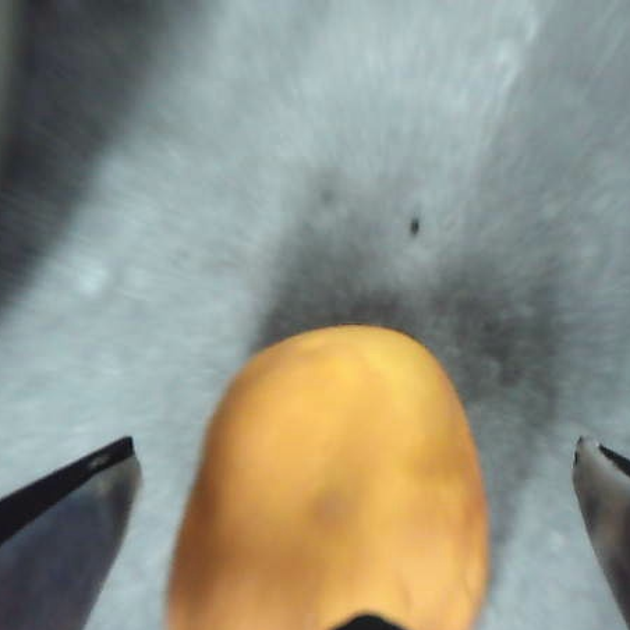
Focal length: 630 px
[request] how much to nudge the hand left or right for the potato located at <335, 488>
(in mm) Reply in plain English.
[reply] For the potato located at <335, 488>: 4 millimeters left.
